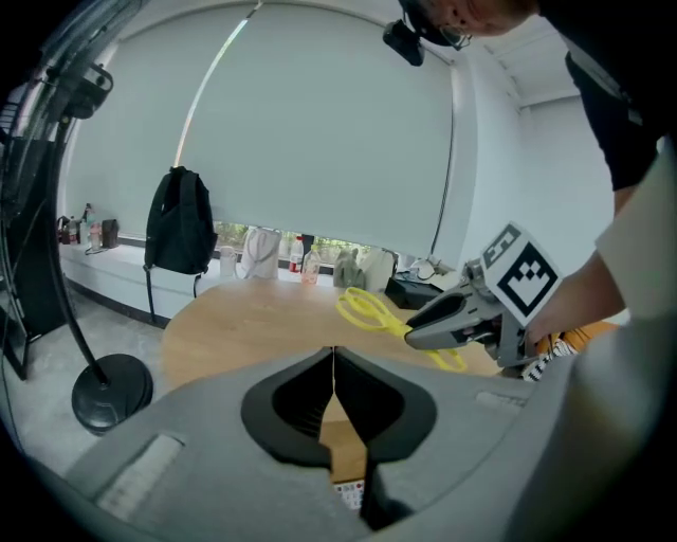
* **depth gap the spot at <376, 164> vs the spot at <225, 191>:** 14.8 centimetres
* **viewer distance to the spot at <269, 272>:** 68.4 centimetres
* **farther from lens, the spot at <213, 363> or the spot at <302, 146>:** the spot at <302, 146>
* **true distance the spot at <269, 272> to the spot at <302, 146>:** 69.9 centimetres
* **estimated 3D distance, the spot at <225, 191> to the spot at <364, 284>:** 89.4 centimetres
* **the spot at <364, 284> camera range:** 79.5 centimetres
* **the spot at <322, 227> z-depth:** 89.5 centimetres
